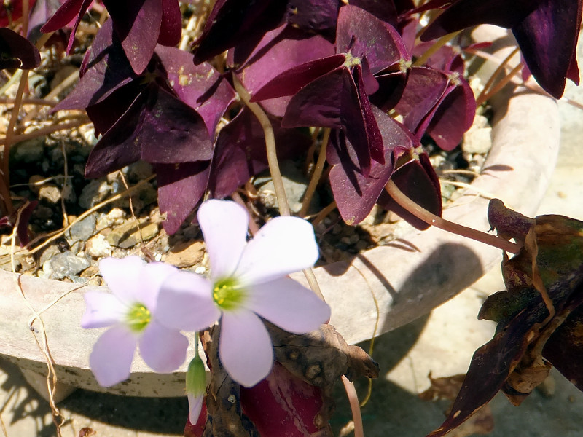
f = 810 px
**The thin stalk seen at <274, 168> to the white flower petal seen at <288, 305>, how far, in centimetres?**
7.1cm

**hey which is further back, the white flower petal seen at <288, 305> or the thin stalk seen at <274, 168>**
the thin stalk

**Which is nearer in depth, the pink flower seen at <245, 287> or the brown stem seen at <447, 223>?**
the pink flower

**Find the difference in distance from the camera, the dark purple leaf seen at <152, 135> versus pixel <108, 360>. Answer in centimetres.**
6.6cm

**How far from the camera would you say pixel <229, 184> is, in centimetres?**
22.2cm

